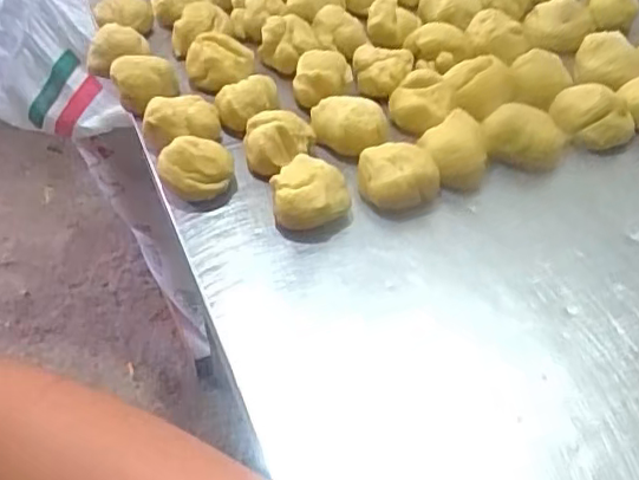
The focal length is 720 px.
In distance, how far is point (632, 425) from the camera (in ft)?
1.070

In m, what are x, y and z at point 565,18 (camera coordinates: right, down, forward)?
(0.176, -0.159, 0.523)

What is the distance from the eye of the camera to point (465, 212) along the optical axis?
42.1 cm

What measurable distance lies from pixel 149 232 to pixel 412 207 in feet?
2.440

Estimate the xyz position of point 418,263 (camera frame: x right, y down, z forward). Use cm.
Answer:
(5.3, 1.2, 38.9)

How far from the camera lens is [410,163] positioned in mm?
407

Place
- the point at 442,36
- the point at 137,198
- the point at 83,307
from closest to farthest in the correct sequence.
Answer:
the point at 442,36 < the point at 137,198 < the point at 83,307

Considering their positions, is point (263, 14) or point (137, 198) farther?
point (137, 198)

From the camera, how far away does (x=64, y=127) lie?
92.9 centimetres

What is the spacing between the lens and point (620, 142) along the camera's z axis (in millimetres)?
459

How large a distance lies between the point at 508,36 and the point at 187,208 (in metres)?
0.264

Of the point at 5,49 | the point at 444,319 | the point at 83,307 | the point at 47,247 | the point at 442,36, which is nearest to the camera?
the point at 444,319

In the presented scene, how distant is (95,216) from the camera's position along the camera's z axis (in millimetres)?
1448

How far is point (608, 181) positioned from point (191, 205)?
255mm

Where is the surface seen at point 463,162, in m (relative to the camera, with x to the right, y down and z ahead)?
(0.085, -0.046, 0.427)

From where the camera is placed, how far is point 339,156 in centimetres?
44.6

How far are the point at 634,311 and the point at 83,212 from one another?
1.288 metres

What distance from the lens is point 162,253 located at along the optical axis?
3.728ft

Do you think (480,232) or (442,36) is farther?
(442,36)

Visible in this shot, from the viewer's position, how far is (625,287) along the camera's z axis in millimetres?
384

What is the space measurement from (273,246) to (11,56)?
1.966ft

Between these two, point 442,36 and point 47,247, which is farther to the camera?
point 47,247

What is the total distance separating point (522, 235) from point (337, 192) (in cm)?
10.6
